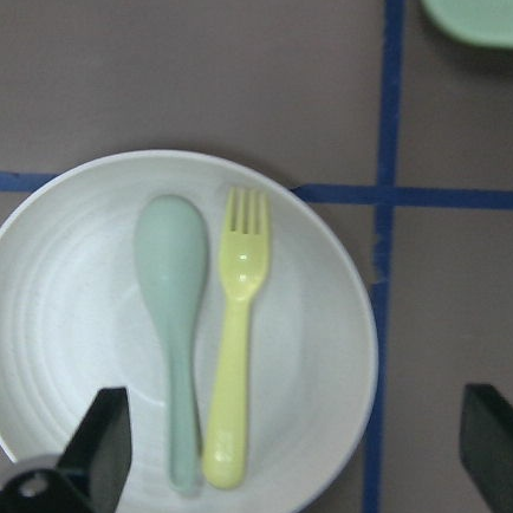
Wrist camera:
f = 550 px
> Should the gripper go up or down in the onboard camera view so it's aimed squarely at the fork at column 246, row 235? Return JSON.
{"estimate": "up"}
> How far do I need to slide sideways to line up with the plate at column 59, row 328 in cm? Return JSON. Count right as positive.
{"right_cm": -11.6}
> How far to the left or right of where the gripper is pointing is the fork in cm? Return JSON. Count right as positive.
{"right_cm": -1.8}
